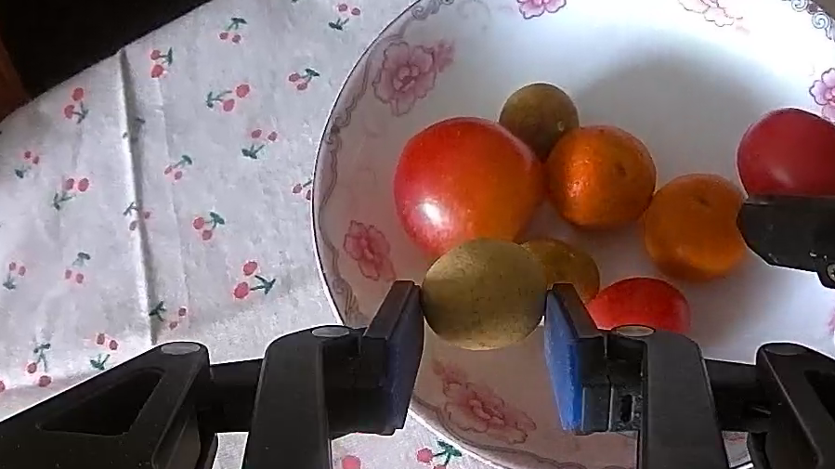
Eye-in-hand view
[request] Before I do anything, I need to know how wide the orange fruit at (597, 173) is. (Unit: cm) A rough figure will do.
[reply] 3cm.
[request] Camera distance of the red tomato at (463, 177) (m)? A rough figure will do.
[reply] 0.19m.
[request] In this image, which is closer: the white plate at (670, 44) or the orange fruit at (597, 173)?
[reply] The orange fruit.
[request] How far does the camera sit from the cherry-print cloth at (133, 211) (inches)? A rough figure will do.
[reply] 9in.
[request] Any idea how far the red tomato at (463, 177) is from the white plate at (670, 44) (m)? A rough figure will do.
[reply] 0.10m.
